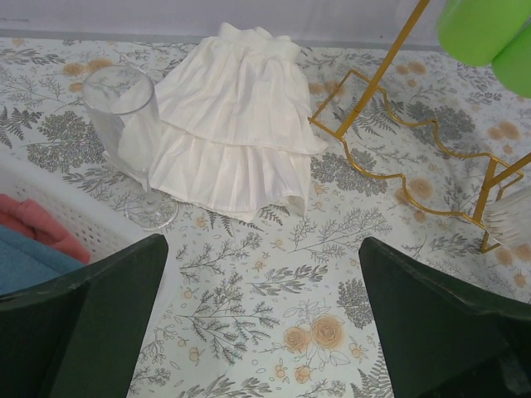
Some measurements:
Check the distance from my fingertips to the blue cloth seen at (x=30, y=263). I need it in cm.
24.3 centimetres

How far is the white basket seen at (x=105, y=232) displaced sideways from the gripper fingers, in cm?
left 15.3 centimetres

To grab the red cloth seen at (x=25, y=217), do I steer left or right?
left

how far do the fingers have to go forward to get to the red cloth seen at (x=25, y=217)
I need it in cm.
11.3 centimetres

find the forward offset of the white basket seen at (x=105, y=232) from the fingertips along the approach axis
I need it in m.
0.097 metres

